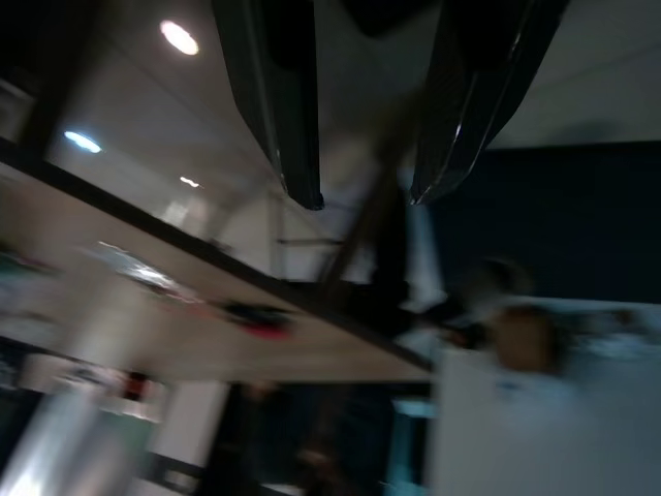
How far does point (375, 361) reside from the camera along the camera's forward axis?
0.96 meters

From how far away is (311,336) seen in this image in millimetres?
876

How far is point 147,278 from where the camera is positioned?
70.9cm

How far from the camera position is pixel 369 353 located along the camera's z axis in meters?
0.93

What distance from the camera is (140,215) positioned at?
544 mm

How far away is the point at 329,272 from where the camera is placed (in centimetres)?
75.2

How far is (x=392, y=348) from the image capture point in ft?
3.00

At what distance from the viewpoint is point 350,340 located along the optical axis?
874 millimetres

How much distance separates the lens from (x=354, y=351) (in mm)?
923
